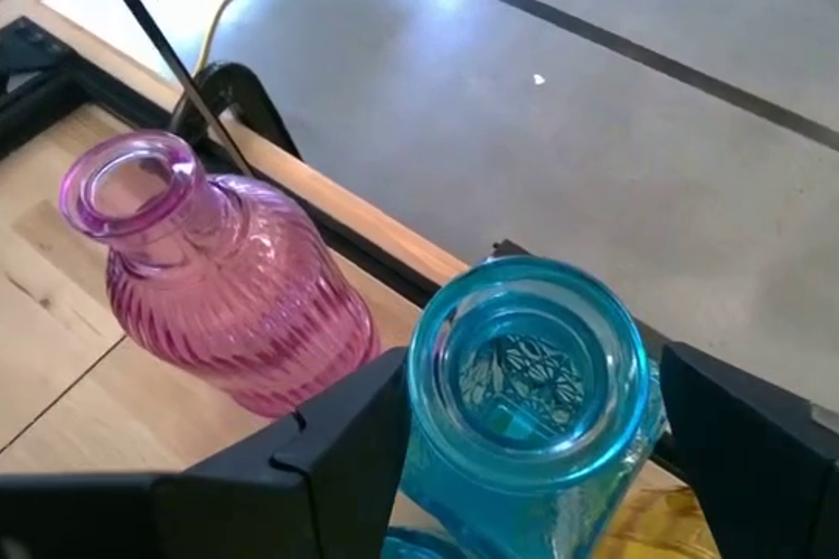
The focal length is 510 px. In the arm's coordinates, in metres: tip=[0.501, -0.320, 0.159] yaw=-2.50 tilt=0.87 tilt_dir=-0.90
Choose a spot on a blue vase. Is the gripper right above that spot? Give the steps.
Blue vase: pixel (527, 387)
Spot straight below the gripper: (540, 368)
Error right in the picture ≈ -0.003 m
Error up in the picture ≈ -0.004 m
Picture right, in the arm's axes = (cos(yaw), sin(yaw)) = (cos(-2.50), sin(-2.50)) = (-0.801, -0.598)
Picture up, in the arm's axes = (-sin(yaw), cos(yaw)) = (0.598, -0.801)
Move = error right × picture right + error up × picture up = -0.003 × (-0.801, -0.598) + (-0.004) × (0.598, -0.801) = (0.000, 0.005) m
New position = tip + move = (0.501, -0.320) + (0.000, 0.005) = (0.501, -0.315) m
Distance to move = √(0.000² + 0.005²) = 0.005 m
Lined up (within 0.02 m)? 0.005 < 0.02, so yes
